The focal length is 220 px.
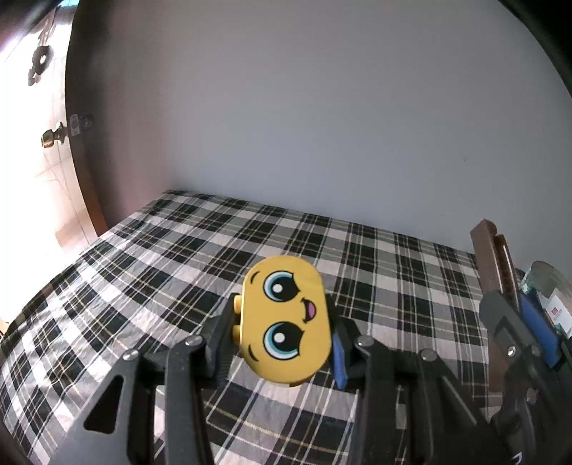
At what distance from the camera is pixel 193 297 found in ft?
0.640

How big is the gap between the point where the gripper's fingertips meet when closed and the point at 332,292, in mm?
92

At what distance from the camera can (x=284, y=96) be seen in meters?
0.253

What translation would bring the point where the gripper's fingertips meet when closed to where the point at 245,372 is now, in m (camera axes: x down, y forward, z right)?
(0.058, 0.009, -0.024)

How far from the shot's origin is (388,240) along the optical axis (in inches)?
11.06

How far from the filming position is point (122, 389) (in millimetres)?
45

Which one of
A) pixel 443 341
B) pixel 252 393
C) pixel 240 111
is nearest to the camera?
pixel 252 393

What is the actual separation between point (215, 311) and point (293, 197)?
0.216 metres

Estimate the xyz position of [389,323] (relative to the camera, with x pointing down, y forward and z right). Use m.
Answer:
(0.071, 0.173, 0.100)

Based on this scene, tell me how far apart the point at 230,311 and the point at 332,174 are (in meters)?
0.255

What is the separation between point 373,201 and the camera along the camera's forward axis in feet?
0.953

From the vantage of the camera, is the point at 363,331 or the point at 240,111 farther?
the point at 240,111

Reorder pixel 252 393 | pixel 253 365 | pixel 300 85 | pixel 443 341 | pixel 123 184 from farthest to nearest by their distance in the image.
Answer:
pixel 123 184 → pixel 300 85 → pixel 443 341 → pixel 252 393 → pixel 253 365

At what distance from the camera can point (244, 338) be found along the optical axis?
84 millimetres

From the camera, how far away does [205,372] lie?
6.6 centimetres

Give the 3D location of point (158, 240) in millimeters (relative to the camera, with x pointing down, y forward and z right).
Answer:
(-6, 269, -167)

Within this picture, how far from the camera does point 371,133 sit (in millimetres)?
241

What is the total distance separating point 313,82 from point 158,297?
317 millimetres

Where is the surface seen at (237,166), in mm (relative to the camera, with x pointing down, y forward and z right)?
(-129, 340, -69)

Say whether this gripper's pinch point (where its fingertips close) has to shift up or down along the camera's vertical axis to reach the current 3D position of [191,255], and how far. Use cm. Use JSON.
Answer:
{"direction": "up", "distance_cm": 2.3}

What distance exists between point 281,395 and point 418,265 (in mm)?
221

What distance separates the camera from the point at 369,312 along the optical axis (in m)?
0.185

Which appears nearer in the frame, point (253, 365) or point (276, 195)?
point (253, 365)

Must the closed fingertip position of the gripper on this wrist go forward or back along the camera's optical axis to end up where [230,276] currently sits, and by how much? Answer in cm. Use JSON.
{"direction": "forward", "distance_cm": 9.0}

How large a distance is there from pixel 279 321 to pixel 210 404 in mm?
94

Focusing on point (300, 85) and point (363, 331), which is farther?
point (300, 85)

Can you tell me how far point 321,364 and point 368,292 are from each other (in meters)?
0.149
